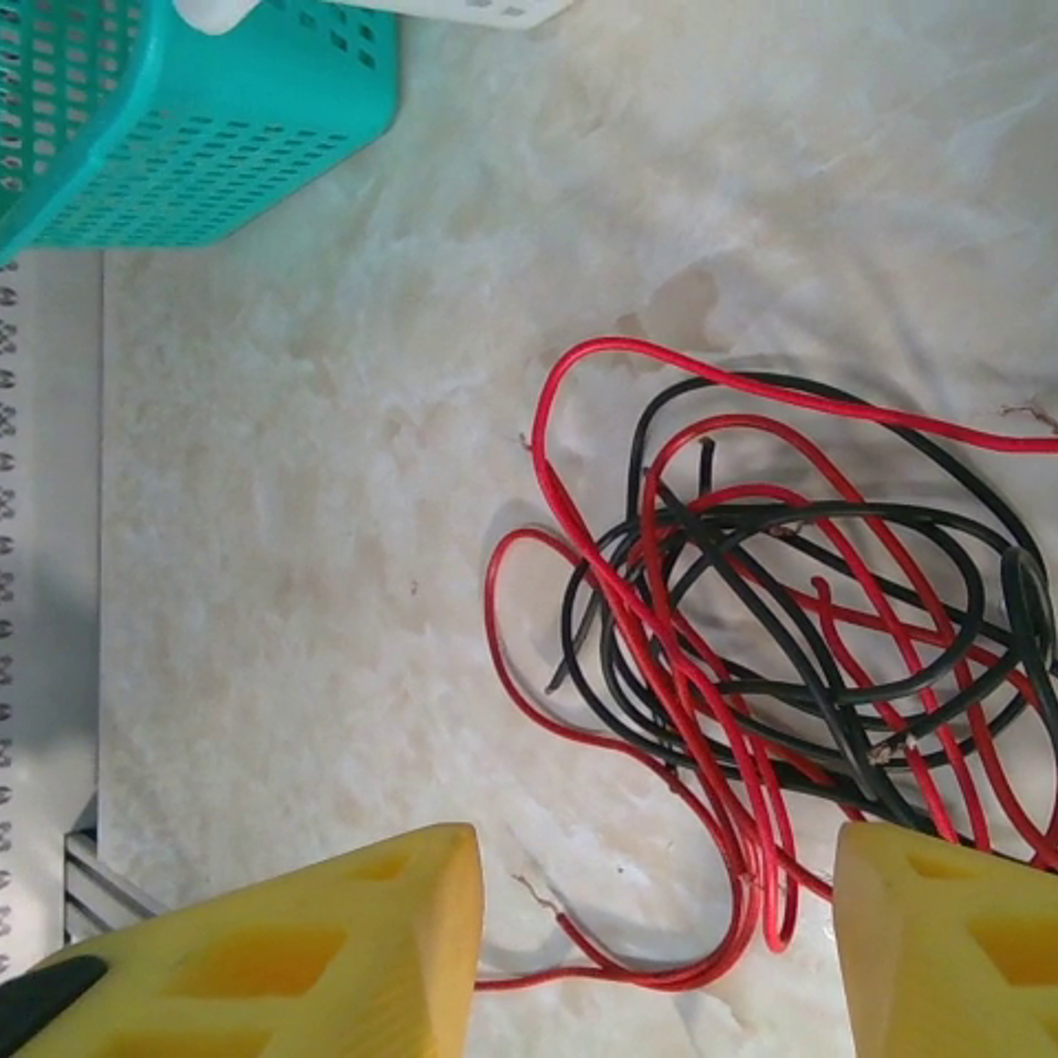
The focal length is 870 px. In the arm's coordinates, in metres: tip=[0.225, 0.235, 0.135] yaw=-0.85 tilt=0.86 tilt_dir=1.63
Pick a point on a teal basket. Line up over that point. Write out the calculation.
Teal basket: pixel (115, 126)
Spot straight below the gripper: (1048, 717)
Offset right in the picture ≈ -0.244 m
Offset up in the picture ≈ 0.174 m
Picture right, in the arm's axes = (cos(yaw), sin(yaw)) = (cos(-0.85), sin(-0.85)) = (0.660, -0.751)
Picture up, in the arm's axes = (-sin(yaw), cos(yaw)) = (0.751, 0.660)
Move = offset right × picture right + offset up × picture up = -0.244 × (0.660, -0.751) + 0.174 × (0.751, 0.660) = (-0.030, 0.298) m
Goal = tip + move = (0.225, 0.235) + (-0.030, 0.298) = (0.195, 0.533) m
Length of the move = √((-0.030)² + 0.298²) = 0.300 m
Lined up already (within 0.02 m)? 0.300 ≥ 0.02, so no
